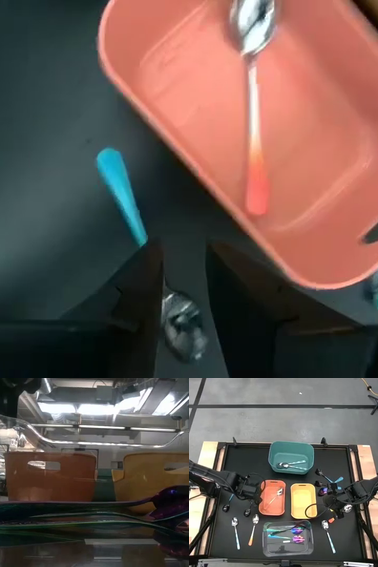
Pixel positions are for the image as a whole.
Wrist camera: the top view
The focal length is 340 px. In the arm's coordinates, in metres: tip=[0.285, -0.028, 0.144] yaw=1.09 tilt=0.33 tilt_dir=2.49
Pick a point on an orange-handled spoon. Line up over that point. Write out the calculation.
Orange-handled spoon: pixel (253, 115)
Going straight down, the gripper lands at: (153, 212)
Offset right in the picture ≈ 0.076 m
Offset up in the picture ≈ 0.073 m
Picture right, in the arm's axes = (cos(yaw), sin(yaw)) = (cos(1.09), sin(1.09)) = (0.462, 0.887)
Picture up, in the arm's axes = (-sin(yaw), cos(yaw)) = (-0.887, 0.462)
Move = offset right · picture right + offset up · picture up = 0.076 · (0.462, 0.887) + 0.073 · (-0.887, 0.462) = (-0.030, 0.101) m
Goal = tip + move = (0.285, -0.028) + (-0.030, 0.101) = (0.255, 0.073) m
Length of the move = √((-0.030)² + 0.101²) = 0.105 m
Lined up before moving (within 0.02 m)? 0.105 ≥ 0.02, so no
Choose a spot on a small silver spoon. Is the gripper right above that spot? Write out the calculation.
Small silver spoon: pixel (179, 321)
Going straight down, the gripper lands at: (153, 212)
Offset right in the picture ≈ 0.020 m
Offset up in the picture ≈ -0.086 m
Picture right, in the arm's axes = (cos(yaw), sin(yaw)) = (cos(1.09), sin(1.09)) = (0.462, 0.887)
Picture up, in the arm's axes = (-sin(yaw), cos(yaw)) = (-0.887, 0.462)
Move = offset right · picture right + offset up · picture up = 0.020 · (0.462, 0.887) + (-0.086) · (-0.887, 0.462) = (0.086, -0.022) m
Goal = tip + move = (0.285, -0.028) + (0.086, -0.022) = (0.371, -0.050) m
Length of the move = √(0.086² + (-0.022)²) = 0.089 m
Lined up (within 0.02 m)? 0.089 ≥ 0.02, so no
